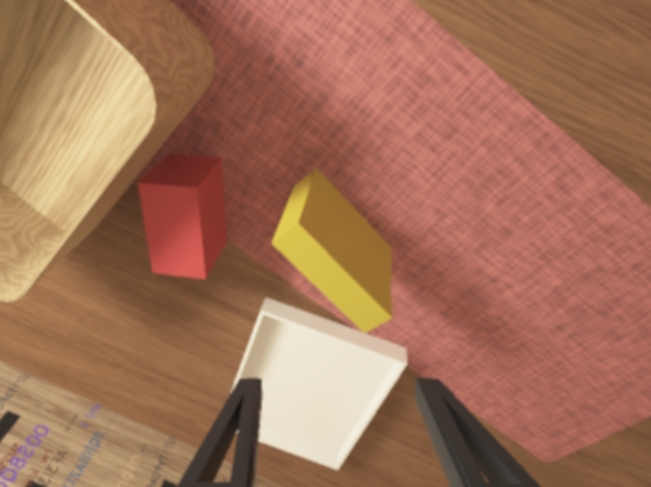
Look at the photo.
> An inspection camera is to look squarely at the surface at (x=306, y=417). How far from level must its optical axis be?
90 degrees
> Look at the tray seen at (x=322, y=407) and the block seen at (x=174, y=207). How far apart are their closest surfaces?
63 millimetres
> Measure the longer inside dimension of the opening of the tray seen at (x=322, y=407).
164 millimetres
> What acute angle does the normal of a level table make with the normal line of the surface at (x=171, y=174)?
90 degrees
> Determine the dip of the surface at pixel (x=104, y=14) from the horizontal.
90 degrees
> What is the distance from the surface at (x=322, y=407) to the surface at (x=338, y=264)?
243 millimetres
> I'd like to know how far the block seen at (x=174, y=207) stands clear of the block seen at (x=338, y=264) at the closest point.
56 millimetres
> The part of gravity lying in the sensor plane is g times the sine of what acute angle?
32 degrees
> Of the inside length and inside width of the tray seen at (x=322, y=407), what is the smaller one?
126 millimetres
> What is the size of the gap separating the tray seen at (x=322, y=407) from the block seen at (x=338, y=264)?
71 millimetres
